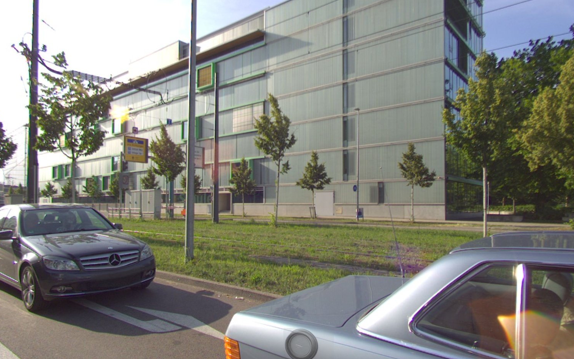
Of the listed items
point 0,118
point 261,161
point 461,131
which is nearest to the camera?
point 461,131

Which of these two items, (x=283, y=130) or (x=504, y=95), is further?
(x=283, y=130)

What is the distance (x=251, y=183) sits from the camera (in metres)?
43.2

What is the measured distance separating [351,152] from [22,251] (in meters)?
38.5

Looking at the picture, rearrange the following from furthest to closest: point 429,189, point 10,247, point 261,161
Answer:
point 261,161 > point 429,189 > point 10,247

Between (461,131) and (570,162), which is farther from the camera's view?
(570,162)

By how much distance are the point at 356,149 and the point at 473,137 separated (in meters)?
27.4

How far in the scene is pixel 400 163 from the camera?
31843 mm

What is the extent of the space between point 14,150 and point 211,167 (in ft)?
120

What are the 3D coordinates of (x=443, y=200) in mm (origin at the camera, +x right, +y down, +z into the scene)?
(14250, 1855, 35992)

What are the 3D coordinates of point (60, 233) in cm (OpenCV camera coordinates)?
(-405, 94, 657)

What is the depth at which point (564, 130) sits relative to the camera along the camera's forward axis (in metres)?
24.0

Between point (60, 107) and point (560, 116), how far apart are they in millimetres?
26669

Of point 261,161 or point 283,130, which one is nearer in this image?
point 283,130

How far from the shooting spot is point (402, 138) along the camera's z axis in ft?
127

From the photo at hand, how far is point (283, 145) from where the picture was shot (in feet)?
63.2

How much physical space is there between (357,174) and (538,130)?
1429 cm

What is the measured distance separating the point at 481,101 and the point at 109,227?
12.5 m

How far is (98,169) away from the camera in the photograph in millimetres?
77656

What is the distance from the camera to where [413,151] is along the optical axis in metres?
32.2

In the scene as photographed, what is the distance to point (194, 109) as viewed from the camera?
8.04 metres

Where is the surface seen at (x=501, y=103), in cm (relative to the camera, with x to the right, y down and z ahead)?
(704, -240, 1319)

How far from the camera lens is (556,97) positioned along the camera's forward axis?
962 inches
